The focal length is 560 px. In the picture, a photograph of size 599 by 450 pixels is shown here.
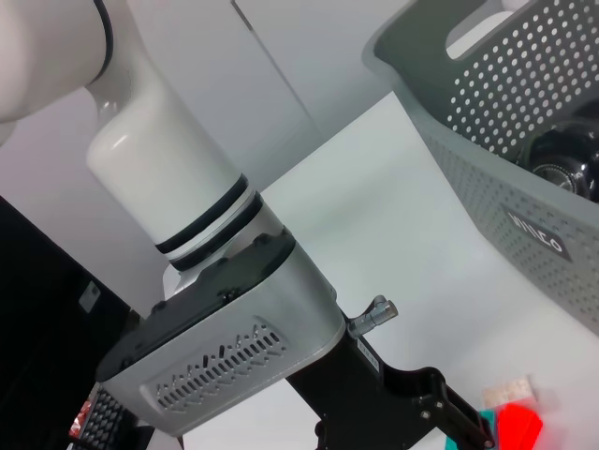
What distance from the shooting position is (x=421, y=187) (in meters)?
0.591

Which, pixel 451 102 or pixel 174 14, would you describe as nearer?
pixel 451 102

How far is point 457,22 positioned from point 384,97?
402 millimetres

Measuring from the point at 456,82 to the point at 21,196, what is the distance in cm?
61.7

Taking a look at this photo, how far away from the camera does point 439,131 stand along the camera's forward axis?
14.05 inches

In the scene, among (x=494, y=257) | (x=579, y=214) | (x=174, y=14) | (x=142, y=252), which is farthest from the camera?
(x=142, y=252)

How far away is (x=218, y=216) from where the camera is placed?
0.280 m

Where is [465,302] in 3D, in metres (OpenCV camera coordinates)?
(0.127, 0.058, 0.452)

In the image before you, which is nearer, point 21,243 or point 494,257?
point 494,257

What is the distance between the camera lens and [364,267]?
0.553 m

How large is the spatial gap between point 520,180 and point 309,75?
1.853 feet

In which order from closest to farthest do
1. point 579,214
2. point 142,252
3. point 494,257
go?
point 579,214
point 494,257
point 142,252

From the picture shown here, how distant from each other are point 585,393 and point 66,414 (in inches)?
29.69

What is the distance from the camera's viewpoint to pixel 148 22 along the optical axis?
0.732 meters

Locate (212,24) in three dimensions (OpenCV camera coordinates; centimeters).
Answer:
(-12.2, -26.8, 75.3)

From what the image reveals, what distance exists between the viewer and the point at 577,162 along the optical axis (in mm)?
442

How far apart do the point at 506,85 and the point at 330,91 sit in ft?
1.241

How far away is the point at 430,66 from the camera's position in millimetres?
457

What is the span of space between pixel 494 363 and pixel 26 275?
2.279ft

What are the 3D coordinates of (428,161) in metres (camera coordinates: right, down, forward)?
(0.133, -0.073, 0.616)

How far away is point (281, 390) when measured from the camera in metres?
0.505

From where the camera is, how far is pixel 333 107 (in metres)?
0.843

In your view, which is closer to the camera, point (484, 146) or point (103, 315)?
point (484, 146)
